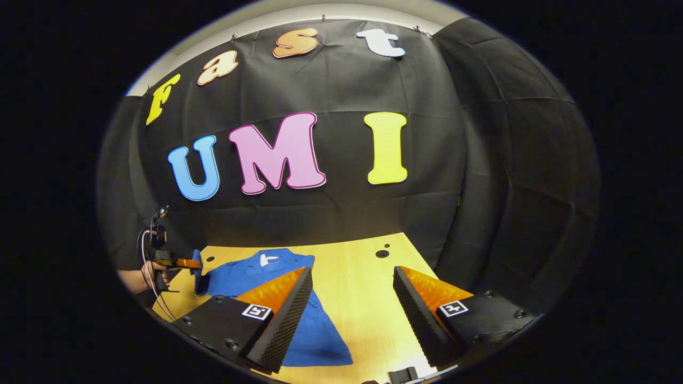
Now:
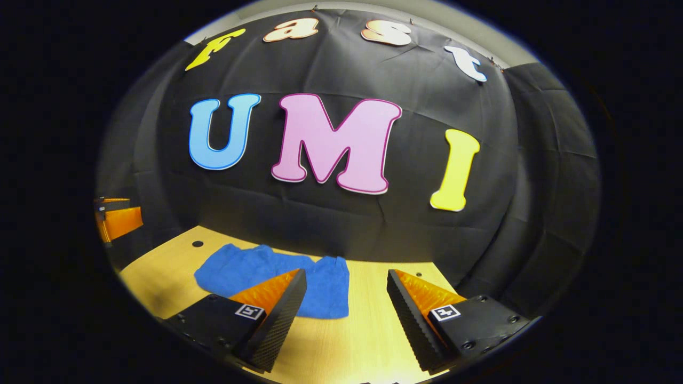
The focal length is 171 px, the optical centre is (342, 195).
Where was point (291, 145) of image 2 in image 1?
[247, 167]
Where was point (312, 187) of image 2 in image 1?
[272, 193]
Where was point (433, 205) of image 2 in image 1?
[372, 182]
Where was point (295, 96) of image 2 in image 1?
[238, 130]
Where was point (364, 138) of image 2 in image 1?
[295, 147]
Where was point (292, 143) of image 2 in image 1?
[247, 166]
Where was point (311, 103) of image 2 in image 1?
[250, 132]
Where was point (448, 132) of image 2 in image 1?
[367, 117]
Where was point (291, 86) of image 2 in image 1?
[232, 122]
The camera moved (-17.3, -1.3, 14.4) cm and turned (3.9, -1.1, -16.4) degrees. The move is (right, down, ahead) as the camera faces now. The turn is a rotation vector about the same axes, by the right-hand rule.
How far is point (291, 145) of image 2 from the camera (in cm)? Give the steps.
Match in image 1: (247, 167)
Lens distortion: too large to triangulate
Estimated depth ≈ 50.2 cm
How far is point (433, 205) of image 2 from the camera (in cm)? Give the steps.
Match in image 1: (372, 182)
Lens distortion: too large to triangulate
Estimated depth ≈ 54.3 cm
